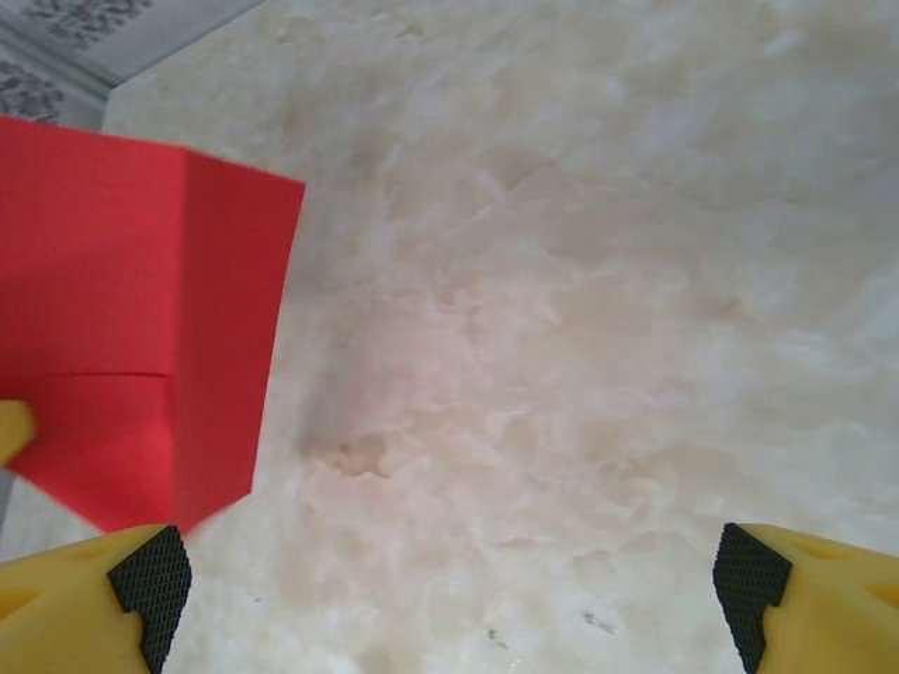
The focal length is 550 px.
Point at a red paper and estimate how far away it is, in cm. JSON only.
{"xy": [145, 252], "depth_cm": 22.6}
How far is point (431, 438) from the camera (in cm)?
31.9
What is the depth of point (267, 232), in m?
0.268
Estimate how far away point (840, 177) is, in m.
0.234
